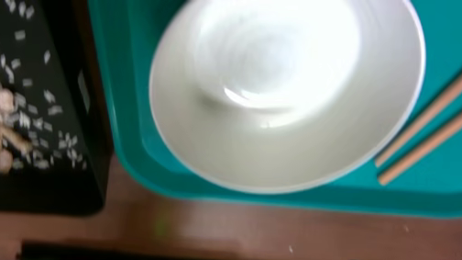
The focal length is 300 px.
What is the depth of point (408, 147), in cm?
20.6
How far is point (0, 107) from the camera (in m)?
0.200
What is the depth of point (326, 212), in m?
0.269
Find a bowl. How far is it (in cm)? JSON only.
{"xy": [287, 76], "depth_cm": 17.3}
